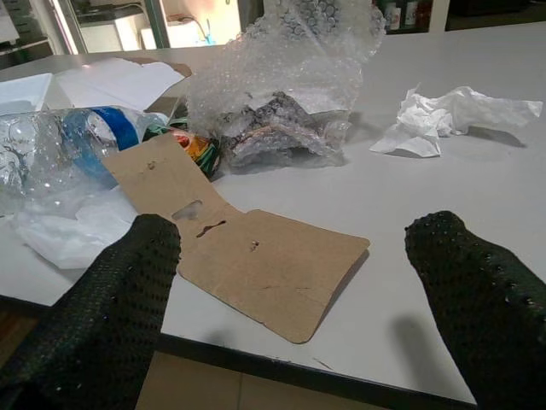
Say the depth of point (37,296). Roughly is fine. Spell it out.

seventeen centimetres

What's the z-distance of point (135,303) from the camera? Roughly is fine. Spell it out.

seven centimetres

Depth reading at point (359,16)? Roughly is fine. Spell it out.

twenty-four centimetres

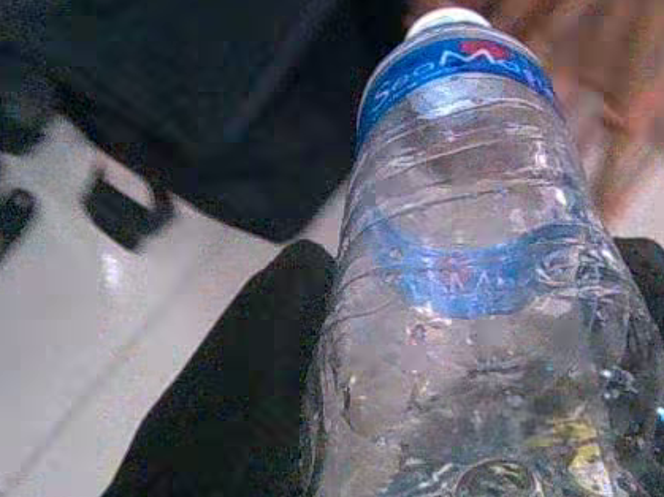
Say the depth of point (311,24). Roughly is fine. Spell it out.

sixty centimetres

What's the z-distance of point (249,356) from the camera? Roughly is fine. Spell it out.

seven centimetres

Depth reading at point (206,249)? Roughly is fine. Spell it out.

seventy-five centimetres

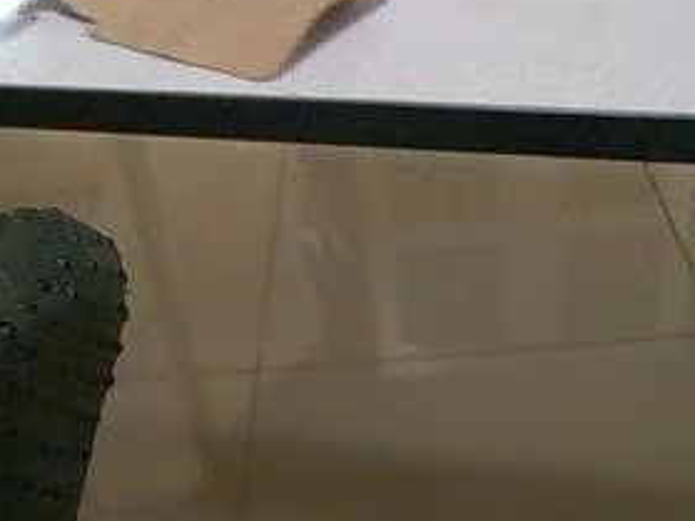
Say the depth of point (160,3). Roughly is fine. Spell it out.

thirty-three centimetres

What's the z-distance of point (404,110) from the camera? Roughly is fine. Spell it out.

twenty-six centimetres

Depth reading at point (48,397)? Roughly is fine. Spell it out.

eight centimetres

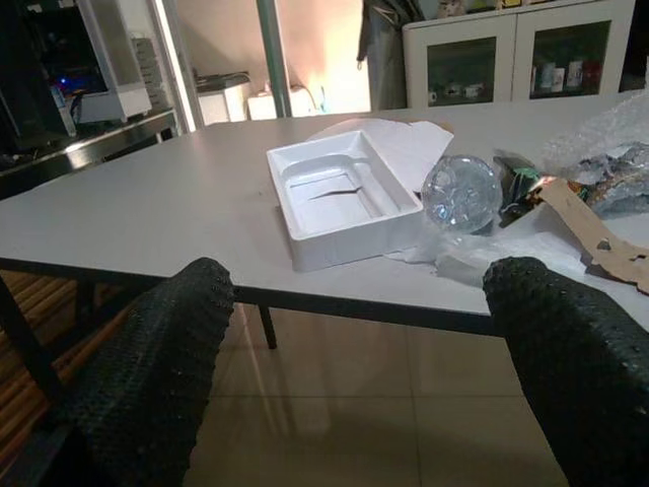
Say the depth of point (413,178). Roughly is fine. Spell it out.

forty centimetres

What's the z-distance of point (182,397) from the camera? Roughly is fine. Spell it out.

seven centimetres

Depth reading at point (38,81)? Roughly is fine. Spell it out.

ninety-six centimetres

